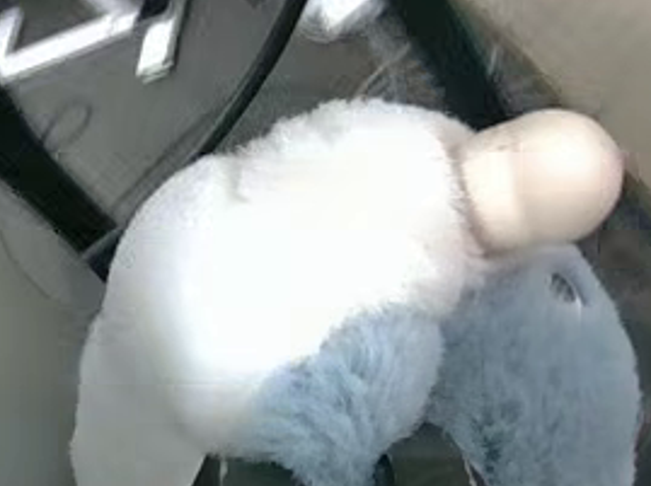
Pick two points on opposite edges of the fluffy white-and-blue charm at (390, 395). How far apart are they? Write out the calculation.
Real size ≈ 7.3 cm
Endpoints: (71, 448), (634, 355)
Apparent size = √((634 − 71)² + (448 − 355)²) = 571 px
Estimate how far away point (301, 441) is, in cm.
8.2
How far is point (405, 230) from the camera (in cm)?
9.6
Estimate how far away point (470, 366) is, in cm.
10.1
